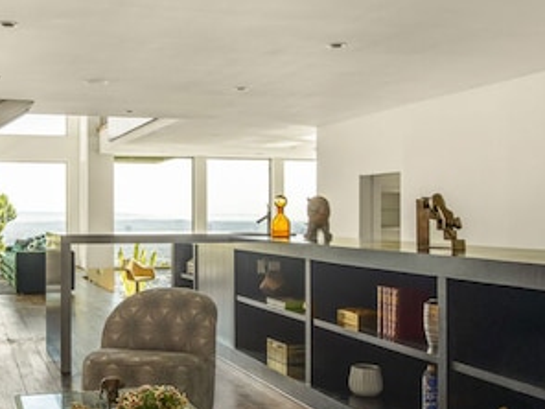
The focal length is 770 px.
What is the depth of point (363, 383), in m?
4.703
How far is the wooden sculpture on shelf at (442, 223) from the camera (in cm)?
409.0
